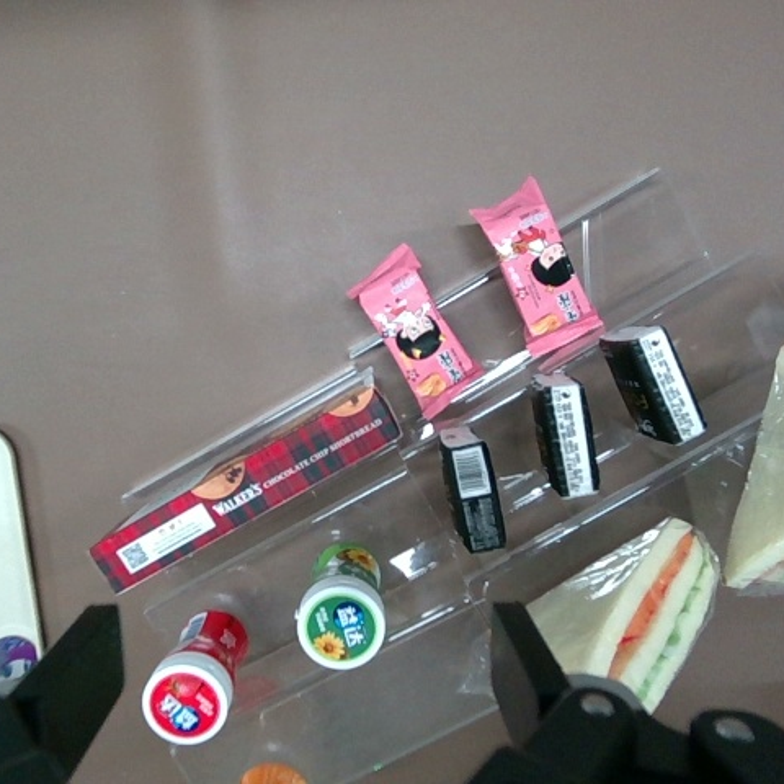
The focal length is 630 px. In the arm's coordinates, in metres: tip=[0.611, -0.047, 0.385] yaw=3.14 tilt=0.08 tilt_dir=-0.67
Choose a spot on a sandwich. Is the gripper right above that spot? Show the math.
Sandwich: pixel (626, 619)
Where the gripper would land: (364, 436)
Gap right in the image: about 0.141 m
Gap up in the image: about -0.082 m
Image right, in the arm's axes = (cos(yaw), sin(yaw)) = (cos(3.14), sin(3.14)) = (-1.000, 0.002)
Image up, in the arm's axes = (-sin(yaw), cos(yaw)) = (-0.002, -1.000)
Move = gap right * image right + gap up * image up = 0.141 * (-1.000, 0.002) + (-0.082) * (-0.002, -1.000) = (-0.141, 0.082) m
New position = tip + move = (0.611, -0.047) + (-0.141, 0.082) = (0.470, 0.035) m
Length of the move = sqrt((-0.141)^2 + 0.082^2) = 0.163 m
Lined up (within 0.02 m)? 0.163 >= 0.02, so no
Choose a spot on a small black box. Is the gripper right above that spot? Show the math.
Small black box: pixel (469, 477)
Where the gripper would land: (364, 436)
Gap right in the image: about 0.068 m
Gap up in the image: about -0.023 m
Image right, in the arm's axes = (cos(yaw), sin(yaw)) = (cos(3.14), sin(3.14)) = (-1.000, 0.002)
Image up, in the arm's axes = (-sin(yaw), cos(yaw)) = (-0.002, -1.000)
Move = gap right * image right + gap up * image up = 0.068 * (-1.000, 0.002) + (-0.023) * (-0.002, -1.000) = (-0.068, 0.023) m
New position = tip + move = (0.611, -0.047) + (-0.068, 0.023) = (0.543, -0.024) m
Length of the move = sqrt((-0.068)^2 + 0.023^2) = 0.072 m
Lined up (within 0.02 m)? 0.072 >= 0.02, so no
